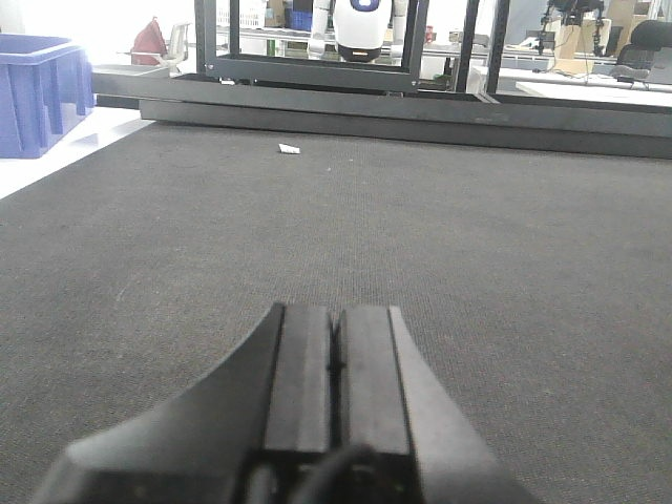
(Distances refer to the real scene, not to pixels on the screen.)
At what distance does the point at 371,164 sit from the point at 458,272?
0.352m

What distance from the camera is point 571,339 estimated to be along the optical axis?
0.385 m

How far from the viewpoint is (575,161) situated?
88.9cm

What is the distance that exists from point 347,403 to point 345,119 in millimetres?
895

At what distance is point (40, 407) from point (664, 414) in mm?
363

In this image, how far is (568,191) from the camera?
0.728 meters

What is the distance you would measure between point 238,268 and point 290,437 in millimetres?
386

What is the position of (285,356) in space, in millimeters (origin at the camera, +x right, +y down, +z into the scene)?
(-7, 23, 92)

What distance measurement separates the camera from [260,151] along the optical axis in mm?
824

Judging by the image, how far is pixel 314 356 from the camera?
92 mm

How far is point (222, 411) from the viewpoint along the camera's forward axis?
0.244 feet

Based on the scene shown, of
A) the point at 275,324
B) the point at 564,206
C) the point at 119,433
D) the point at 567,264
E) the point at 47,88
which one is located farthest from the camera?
the point at 47,88

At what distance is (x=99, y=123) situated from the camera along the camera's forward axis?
1.103 metres

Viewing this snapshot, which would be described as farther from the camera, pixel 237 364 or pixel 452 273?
pixel 452 273

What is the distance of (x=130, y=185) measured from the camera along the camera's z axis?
0.647m

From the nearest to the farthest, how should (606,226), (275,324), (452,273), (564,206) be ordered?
(275,324) → (452,273) → (606,226) → (564,206)

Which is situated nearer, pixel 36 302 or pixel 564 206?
pixel 36 302

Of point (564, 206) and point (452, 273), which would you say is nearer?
point (452, 273)

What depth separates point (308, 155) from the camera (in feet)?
2.686

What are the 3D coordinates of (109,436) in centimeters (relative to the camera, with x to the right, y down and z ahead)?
(-2.9, 2.8, 7.1)

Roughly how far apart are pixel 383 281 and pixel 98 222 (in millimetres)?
300

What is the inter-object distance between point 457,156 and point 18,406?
2.420 ft

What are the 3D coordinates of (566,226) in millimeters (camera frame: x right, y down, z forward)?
(281, -3, 604)
